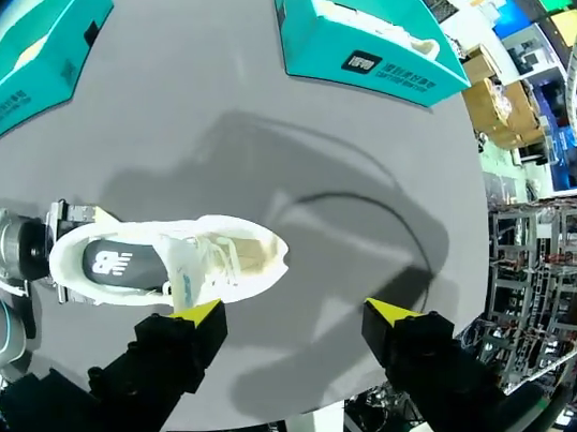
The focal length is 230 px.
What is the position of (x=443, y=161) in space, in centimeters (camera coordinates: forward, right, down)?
(43.9, 36.7, -13.3)

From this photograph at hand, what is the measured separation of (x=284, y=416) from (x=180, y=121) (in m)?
0.525

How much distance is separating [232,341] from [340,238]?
8.90 inches

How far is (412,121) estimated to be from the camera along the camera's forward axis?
413 millimetres

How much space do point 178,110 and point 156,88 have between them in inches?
2.57

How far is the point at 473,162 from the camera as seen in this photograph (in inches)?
19.46

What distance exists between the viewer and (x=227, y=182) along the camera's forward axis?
29.9 cm

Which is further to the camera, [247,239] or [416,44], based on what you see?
[416,44]

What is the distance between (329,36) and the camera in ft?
0.781

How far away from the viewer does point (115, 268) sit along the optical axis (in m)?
0.212

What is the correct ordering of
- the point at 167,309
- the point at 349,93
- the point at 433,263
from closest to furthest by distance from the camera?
the point at 167,309
the point at 349,93
the point at 433,263

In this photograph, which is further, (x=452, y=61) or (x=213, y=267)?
(x=452, y=61)

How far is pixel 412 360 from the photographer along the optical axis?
6.4cm

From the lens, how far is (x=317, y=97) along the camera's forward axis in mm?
347

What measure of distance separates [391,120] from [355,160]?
141 millimetres

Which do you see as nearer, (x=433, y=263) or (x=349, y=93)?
(x=349, y=93)

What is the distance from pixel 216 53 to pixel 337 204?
0.330 metres

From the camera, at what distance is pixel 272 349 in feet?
0.990

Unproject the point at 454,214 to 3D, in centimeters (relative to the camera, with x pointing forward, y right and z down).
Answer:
(44.0, 39.6, -0.5)

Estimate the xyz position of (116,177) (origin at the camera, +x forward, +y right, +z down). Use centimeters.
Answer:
(25.2, -24.4, -5.6)

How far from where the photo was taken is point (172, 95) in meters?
0.278

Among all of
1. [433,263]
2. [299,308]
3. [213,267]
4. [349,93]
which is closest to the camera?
[213,267]

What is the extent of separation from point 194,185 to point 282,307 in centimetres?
21.0
